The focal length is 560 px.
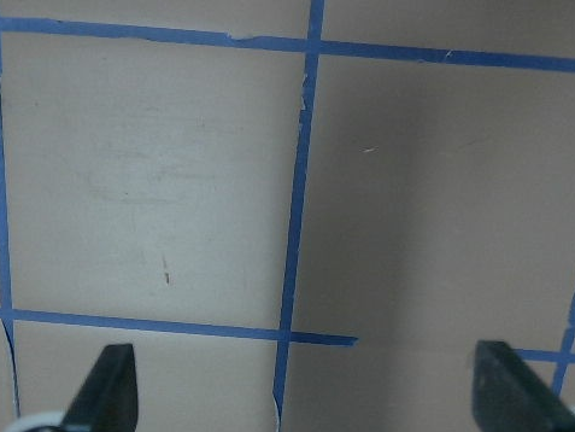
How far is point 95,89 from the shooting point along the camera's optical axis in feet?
1.380

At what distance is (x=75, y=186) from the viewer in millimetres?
441

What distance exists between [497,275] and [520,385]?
14.48 inches

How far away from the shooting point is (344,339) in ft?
1.579

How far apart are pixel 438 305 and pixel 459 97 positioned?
17.0 cm

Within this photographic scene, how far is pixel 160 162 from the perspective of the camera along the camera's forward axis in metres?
0.436

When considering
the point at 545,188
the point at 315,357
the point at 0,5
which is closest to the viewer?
the point at 0,5

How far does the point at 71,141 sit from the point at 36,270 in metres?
0.115

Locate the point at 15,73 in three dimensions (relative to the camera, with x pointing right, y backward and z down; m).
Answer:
(-0.205, -0.417, -0.108)

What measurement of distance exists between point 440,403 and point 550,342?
0.348 feet

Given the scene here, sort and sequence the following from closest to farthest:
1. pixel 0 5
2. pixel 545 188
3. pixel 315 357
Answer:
pixel 0 5
pixel 545 188
pixel 315 357

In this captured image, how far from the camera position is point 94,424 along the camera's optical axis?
0.108m

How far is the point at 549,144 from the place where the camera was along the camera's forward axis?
439mm

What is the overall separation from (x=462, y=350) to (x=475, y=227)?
0.109 metres

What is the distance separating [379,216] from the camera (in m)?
0.452

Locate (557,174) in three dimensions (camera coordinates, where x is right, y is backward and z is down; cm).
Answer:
(20.9, -44.5, -3.2)

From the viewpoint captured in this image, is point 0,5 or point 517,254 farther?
point 517,254

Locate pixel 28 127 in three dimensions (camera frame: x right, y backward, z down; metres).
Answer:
(-0.200, -0.428, -0.069)

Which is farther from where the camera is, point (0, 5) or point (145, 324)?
point (145, 324)

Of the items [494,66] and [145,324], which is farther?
[145,324]

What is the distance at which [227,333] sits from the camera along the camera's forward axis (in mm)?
478

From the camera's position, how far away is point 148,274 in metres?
0.462

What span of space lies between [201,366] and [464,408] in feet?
0.766
